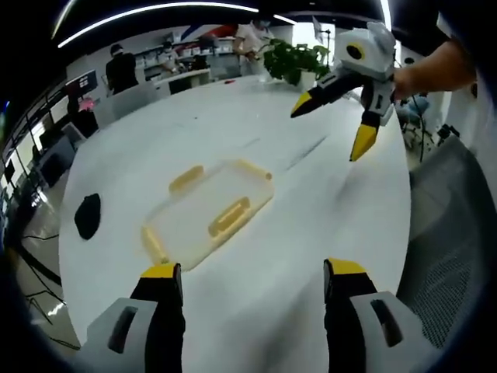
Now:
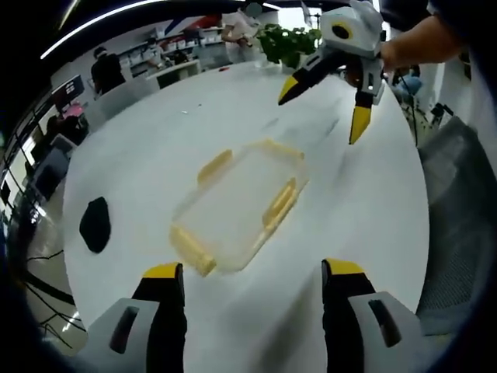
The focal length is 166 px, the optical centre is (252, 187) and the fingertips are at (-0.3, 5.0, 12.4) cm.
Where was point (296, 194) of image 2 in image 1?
[252, 211]
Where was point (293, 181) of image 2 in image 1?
[246, 200]
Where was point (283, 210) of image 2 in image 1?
[234, 224]
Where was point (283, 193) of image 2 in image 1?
[231, 211]
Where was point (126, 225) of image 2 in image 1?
[113, 220]
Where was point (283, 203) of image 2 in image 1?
[231, 219]
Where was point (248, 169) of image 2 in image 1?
[217, 184]
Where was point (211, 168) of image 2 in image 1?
[182, 181]
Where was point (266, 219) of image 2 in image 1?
[213, 231]
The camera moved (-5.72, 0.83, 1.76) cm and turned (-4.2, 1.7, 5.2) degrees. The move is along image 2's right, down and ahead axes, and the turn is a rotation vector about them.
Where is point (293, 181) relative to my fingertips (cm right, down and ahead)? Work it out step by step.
Match in image 1: (246, 200)
Lens distortion: small
With the camera's turn undone = (246, 200) rotated by (4.2, -1.7, -5.2) degrees = (242, 189)
Parallax in x = 242 - 293 = -51 px
Pixels from centre = 242 - 252 = -10 px
Depth = (focal length × move right - pixels from centre × move ahead) / parallax = (166 × (-5.72) - (-10) × 1.76) / (-51) = (-949.52 - (-17.6)) / (-51) = -931.92 / (-51) = 18.3 cm
Right of the camera ≈ 4.7 cm
Down from the camera ≈ -0.7 cm
Offset = (right, down, depth) - fingertips = (4.7, -0.7, 18.3) - (-0.3, 5.0, 12.4) = (5.0, -5.7, 5.9) cm
Would the fingertips close on that exact spot? no
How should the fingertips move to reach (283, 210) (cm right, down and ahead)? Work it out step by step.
Match in image 1: (234, 224)
Lens distortion: small
With the camera's turn undone = (234, 224) rotated by (4.2, -1.7, -5.2) degrees = (232, 213)
Parallax in x = 232 - 283 = -51 px
Pixels from centre = 232 - 252 = -20 px
Depth = (focal length × move right - pixels from centre × move ahead) / parallax = (166 × (-5.72) - (-20) × 1.76) / (-51) = (-949.52 - (-35.2)) / (-51) = -914.32 / (-51) = 17.9 cm
Right of the camera = (x - centre x) × depth / focal length = (283 - 252) × 17.9 / 166 = 3.3 cm
Down from the camera = (y - centre y) × depth / focal length = (210 - 187) × 17.9 / 166 = 2.5 cm
Offset = (right, down, depth) - fingertips = (3.3, 2.5, 17.9) - (-0.3, 5.0, 12.4) = (3.6, -2.5, 5.5) cm
Would the fingertips close on that exact spot? no
